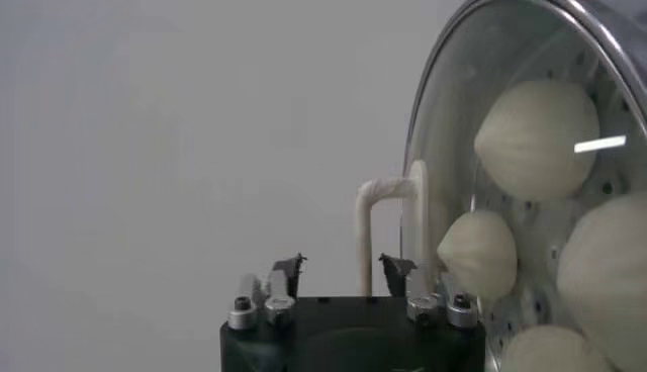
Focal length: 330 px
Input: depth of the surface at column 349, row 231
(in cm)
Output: The surface at column 349, row 231 lies at roughly 58.8 centimetres from the camera.
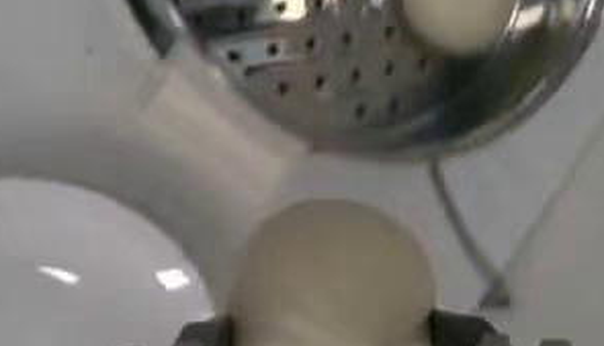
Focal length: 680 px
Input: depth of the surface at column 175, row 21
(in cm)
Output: The surface at column 175, row 21 lies at roughly 33.5 centimetres from the camera.
